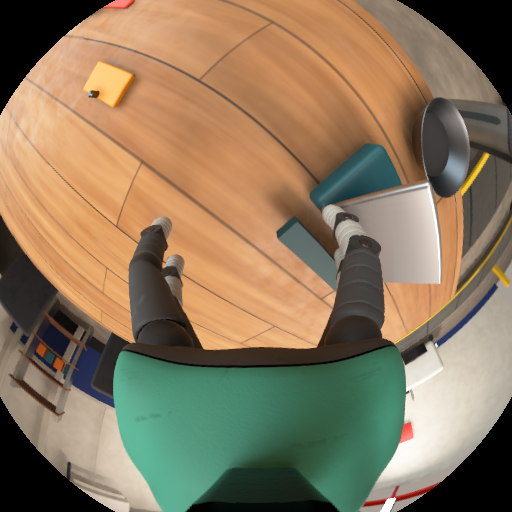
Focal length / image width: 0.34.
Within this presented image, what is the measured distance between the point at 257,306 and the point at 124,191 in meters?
0.270

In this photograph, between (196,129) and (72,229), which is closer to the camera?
(196,129)

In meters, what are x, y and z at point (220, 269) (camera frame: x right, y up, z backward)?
(-0.050, -0.019, -0.245)

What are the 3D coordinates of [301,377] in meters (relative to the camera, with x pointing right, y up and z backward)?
(0.009, -0.023, -0.027)

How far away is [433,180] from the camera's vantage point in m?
0.141

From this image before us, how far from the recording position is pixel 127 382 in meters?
0.024

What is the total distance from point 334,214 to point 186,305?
285 millimetres

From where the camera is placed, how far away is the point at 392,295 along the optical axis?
29.0cm

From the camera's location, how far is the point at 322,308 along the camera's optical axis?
300 millimetres

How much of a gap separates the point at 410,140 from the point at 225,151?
23.2cm

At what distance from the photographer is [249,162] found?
0.534 feet

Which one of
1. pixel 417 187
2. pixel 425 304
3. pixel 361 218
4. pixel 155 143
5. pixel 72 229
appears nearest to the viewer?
pixel 417 187

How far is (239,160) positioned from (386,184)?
0.507 feet

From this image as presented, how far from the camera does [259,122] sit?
13.8 cm

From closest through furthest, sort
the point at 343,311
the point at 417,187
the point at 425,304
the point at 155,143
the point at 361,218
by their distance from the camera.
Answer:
the point at 343,311
the point at 417,187
the point at 361,218
the point at 155,143
the point at 425,304

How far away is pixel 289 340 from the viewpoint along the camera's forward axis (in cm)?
37.1

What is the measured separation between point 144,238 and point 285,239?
12.0cm

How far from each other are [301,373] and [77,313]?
160.99 inches

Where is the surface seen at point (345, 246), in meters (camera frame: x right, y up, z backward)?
(0.047, 0.005, -0.084)

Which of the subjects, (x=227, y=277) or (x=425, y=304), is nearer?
(x=227, y=277)

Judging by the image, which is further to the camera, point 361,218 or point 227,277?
point 227,277

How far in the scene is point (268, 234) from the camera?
0.697 feet

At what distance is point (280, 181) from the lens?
174mm
